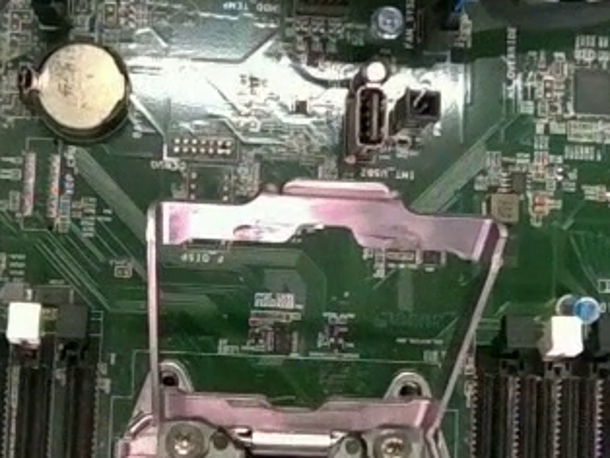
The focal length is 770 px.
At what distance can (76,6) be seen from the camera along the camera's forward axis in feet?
0.596

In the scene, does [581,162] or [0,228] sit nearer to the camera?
[0,228]

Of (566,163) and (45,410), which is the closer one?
(45,410)

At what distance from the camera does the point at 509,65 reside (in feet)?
0.635

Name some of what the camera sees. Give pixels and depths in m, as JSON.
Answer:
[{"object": "cpu cover", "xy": [307, 212], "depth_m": 0.126}]

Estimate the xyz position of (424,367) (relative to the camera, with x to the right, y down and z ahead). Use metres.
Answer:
(0.028, 0.032, 0.181)

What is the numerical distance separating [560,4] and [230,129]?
8.2 centimetres

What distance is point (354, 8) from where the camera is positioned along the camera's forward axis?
0.191 metres

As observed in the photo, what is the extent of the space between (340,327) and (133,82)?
75 mm

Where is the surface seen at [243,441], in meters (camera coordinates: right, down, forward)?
(-0.013, 0.046, 0.162)

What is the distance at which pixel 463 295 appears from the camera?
7.25 inches

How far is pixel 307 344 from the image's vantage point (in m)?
0.178

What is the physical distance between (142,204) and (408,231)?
0.071 meters

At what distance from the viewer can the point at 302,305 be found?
0.179m

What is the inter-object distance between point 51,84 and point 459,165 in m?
0.097

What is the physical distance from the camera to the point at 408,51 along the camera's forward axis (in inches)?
7.51

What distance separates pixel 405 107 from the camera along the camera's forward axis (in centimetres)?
18.1
